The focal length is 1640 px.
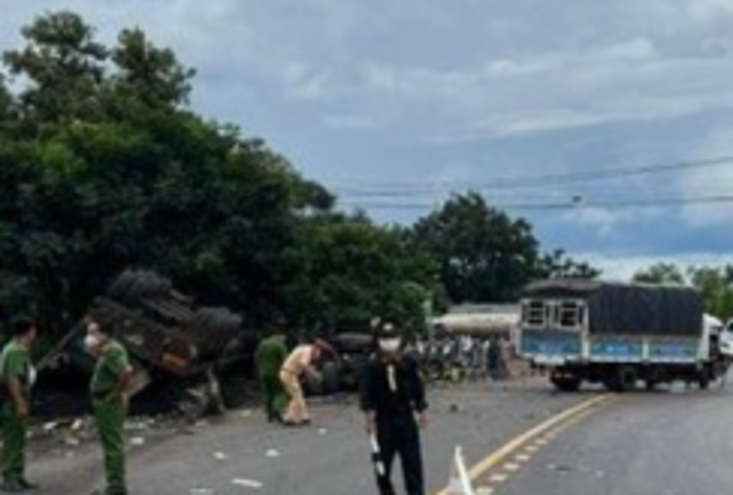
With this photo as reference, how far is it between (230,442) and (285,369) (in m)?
5.29

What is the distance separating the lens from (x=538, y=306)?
47.7 meters

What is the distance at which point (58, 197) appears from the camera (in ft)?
123

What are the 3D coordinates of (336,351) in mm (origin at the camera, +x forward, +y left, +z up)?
(41572, 770, -2647)

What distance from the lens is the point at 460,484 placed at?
39.5 feet

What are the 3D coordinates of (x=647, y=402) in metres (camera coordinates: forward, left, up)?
(39.15, -6.69, -3.71)

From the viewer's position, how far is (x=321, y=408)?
33.7 m

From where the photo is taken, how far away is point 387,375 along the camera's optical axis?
13.9 m

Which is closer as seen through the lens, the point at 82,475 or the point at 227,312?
the point at 82,475

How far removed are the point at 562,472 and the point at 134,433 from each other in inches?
391

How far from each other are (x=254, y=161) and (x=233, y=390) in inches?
264

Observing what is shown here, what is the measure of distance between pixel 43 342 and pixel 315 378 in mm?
6247

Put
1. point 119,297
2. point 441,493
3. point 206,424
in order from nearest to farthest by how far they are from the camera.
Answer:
1. point 441,493
2. point 206,424
3. point 119,297

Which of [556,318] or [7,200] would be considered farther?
[556,318]

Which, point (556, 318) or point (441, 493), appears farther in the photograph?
point (556, 318)

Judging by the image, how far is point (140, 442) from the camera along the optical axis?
23864 mm

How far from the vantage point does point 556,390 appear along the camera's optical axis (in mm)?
47382

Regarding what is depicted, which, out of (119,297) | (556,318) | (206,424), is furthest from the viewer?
(556,318)

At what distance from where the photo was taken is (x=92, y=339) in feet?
53.0

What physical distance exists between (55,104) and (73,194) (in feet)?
60.5

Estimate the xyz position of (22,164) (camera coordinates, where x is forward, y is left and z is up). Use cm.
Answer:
(3765, 791, 191)

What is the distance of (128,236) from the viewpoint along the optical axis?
121 ft

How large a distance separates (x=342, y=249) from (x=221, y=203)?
13950mm
